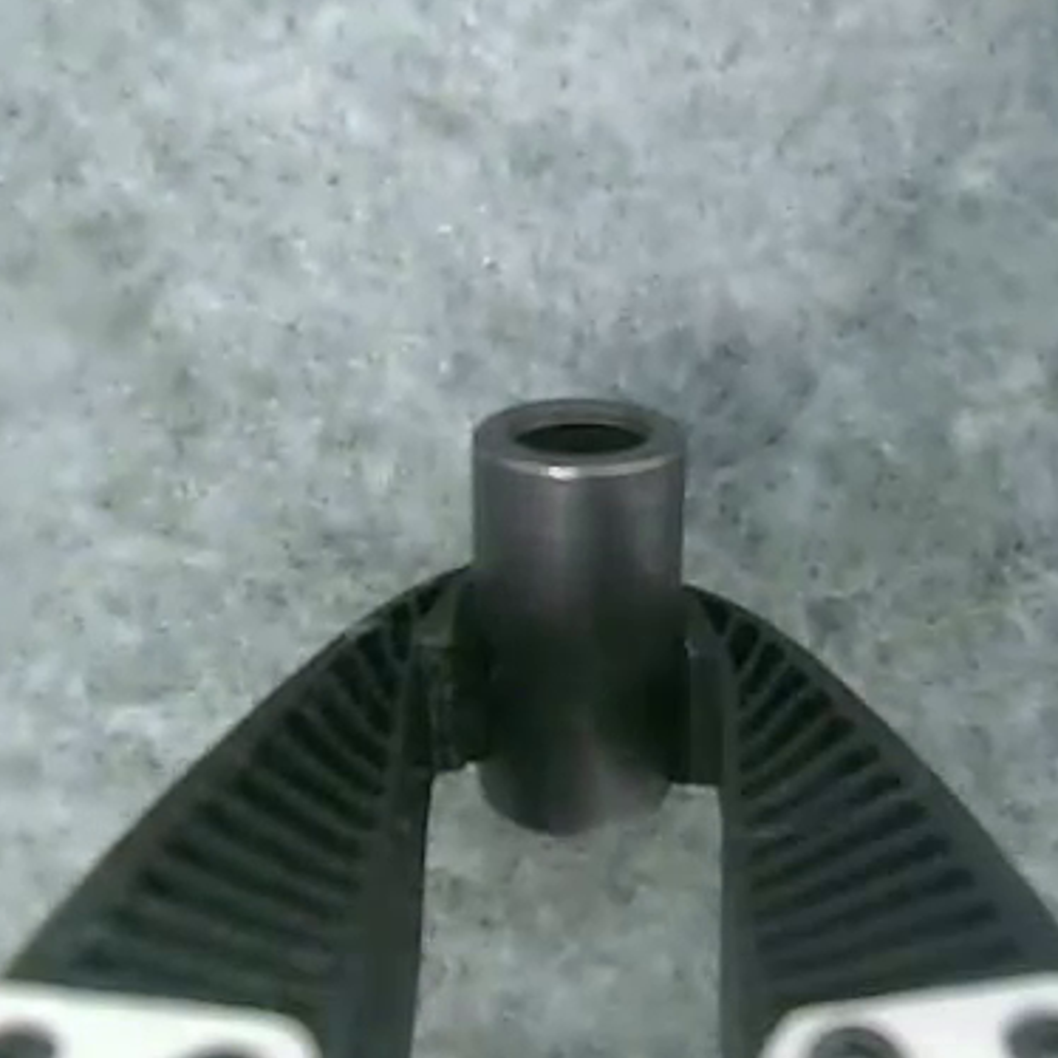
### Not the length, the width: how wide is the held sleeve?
My estimate is 0.020 m.

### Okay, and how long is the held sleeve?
0.040 m.

